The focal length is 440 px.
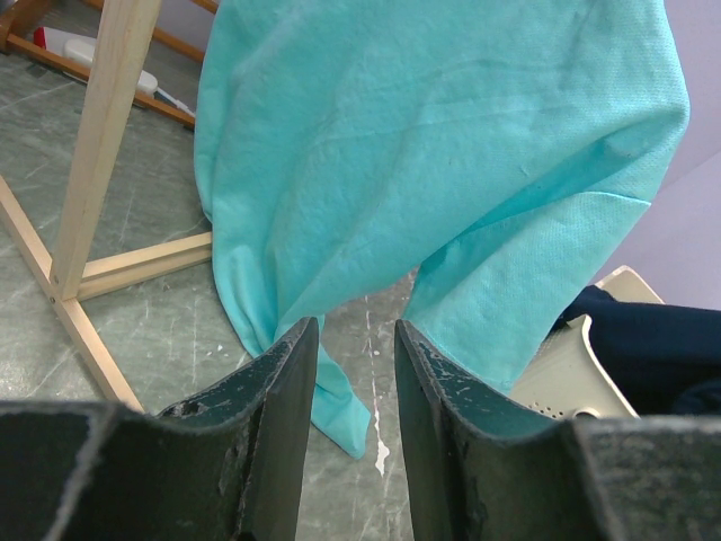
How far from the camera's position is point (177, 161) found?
1.835 feet

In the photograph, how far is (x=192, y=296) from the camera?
463 mm

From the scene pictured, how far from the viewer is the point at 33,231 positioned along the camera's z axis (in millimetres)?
388

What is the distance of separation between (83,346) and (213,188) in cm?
17.8

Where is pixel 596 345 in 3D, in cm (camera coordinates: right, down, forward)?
(31.2, 9.5, 57.6)

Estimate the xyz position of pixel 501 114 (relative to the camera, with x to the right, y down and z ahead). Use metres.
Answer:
(0.087, -0.097, 0.269)

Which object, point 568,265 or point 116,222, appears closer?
point 568,265

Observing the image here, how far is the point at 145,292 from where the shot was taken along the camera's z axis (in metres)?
0.437

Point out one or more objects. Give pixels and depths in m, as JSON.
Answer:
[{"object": "teal t-shirt", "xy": [428, 148], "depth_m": 0.301}]

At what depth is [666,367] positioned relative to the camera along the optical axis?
1.731 feet

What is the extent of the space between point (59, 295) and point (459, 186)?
1.090 feet

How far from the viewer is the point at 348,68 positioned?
0.327m

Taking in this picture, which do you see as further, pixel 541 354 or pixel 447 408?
pixel 541 354

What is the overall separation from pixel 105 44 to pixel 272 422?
8.91 inches

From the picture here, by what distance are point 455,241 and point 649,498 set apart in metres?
0.309

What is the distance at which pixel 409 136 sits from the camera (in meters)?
0.310

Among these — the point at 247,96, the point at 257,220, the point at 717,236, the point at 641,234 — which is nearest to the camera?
the point at 247,96

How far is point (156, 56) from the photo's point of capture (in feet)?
2.134
